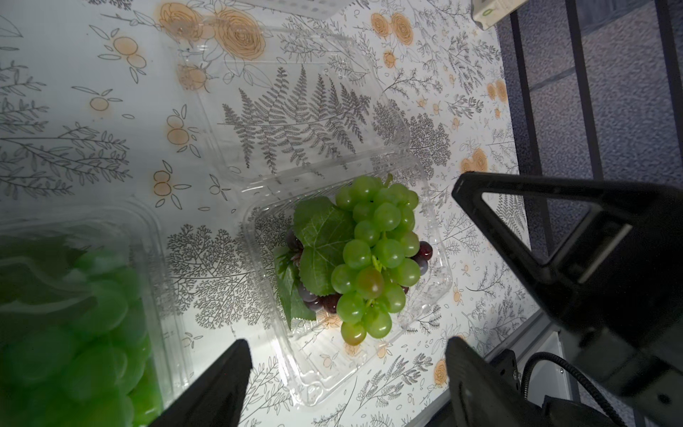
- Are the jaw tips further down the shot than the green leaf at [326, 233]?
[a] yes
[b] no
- a
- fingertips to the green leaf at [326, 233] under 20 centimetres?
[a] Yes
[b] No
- a
